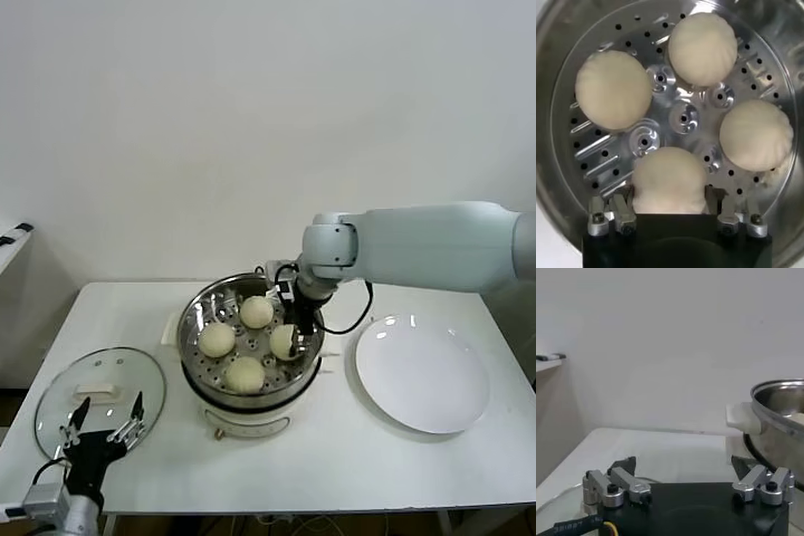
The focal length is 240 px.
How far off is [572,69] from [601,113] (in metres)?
0.060

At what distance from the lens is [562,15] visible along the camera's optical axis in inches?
8.21

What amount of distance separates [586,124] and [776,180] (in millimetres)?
223

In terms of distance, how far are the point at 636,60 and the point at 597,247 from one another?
176 millimetres

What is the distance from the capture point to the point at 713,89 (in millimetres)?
266

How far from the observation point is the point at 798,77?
0.258 metres

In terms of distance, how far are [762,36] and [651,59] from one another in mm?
126

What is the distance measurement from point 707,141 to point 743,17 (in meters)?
0.143

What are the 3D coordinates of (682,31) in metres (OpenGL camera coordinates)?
(0.012, 0.103, -0.239)

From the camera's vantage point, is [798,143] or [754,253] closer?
[754,253]

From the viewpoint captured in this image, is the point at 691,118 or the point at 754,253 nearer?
the point at 754,253

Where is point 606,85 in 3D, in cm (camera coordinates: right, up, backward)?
(-6.0, 4.5, -22.0)

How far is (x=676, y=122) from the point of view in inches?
10.66

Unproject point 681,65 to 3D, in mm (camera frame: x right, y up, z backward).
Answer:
(11, 69, -244)

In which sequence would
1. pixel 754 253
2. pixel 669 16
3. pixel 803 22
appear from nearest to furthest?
1. pixel 754 253
2. pixel 803 22
3. pixel 669 16

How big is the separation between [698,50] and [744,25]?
75 mm

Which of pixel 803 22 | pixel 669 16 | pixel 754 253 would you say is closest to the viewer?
pixel 754 253

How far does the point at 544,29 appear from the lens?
8.72 inches

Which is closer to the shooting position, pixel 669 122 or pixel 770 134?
pixel 770 134

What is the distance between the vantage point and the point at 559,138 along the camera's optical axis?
0.251m

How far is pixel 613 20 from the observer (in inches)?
9.86

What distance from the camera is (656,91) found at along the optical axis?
259mm

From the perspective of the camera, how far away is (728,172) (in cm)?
27.3
